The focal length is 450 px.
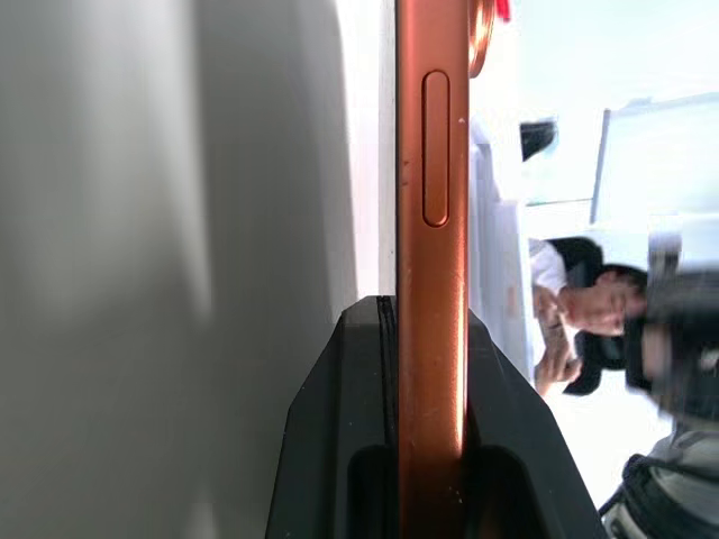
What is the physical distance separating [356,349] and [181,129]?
54mm

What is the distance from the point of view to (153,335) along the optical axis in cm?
7.6

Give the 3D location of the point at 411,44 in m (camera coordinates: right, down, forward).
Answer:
(0.007, -0.031, 0.060)

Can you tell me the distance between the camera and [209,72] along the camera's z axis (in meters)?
0.09

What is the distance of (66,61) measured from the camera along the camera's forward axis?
64 mm

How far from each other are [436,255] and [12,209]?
2.22 inches

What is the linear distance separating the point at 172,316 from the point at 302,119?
0.07 m

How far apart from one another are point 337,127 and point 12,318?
0.11m

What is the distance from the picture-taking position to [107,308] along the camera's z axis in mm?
69

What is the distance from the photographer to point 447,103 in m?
0.06

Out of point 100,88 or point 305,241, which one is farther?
point 305,241

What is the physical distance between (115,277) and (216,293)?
21 mm

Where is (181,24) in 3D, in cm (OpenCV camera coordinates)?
(-3.6, -4.8, 8.6)

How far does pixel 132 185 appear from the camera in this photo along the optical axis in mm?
74

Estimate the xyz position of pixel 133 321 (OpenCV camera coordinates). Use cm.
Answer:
(-3.8, 0.9, 7.3)

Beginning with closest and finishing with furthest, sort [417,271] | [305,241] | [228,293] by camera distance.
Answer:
1. [417,271]
2. [228,293]
3. [305,241]

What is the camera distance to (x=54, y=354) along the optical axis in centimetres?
6.2

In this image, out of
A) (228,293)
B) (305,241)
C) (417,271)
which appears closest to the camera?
(417,271)

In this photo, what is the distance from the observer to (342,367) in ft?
0.23

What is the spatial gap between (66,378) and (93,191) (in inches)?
1.12

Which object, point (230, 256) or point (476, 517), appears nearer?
point (476, 517)

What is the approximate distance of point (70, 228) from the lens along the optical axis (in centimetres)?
6.4
